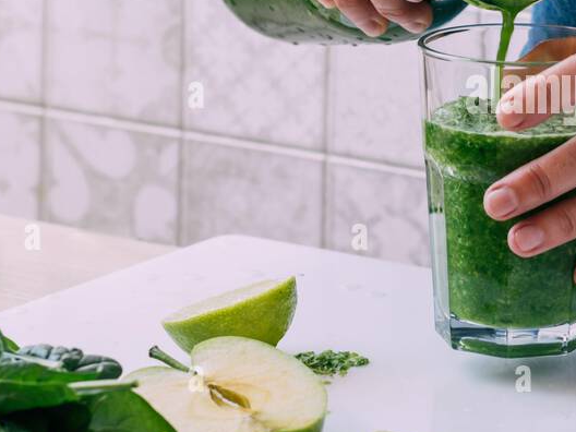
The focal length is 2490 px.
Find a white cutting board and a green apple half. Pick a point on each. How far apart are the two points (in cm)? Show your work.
White cutting board: pixel (548, 428), depth: about 115.2 cm
Green apple half: pixel (236, 414), depth: about 108.1 cm
Gap across the image: about 13.7 cm
Depth gap = 115.2 - 108.1 = 7.1 cm
Distance = sqrt(gap across the image^2 + depth gap^2) = sqrt(13.7^2 + 7.1^2) = 15.4 cm
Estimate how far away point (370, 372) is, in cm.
122.1
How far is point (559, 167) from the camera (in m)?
1.155
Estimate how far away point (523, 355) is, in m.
1.228
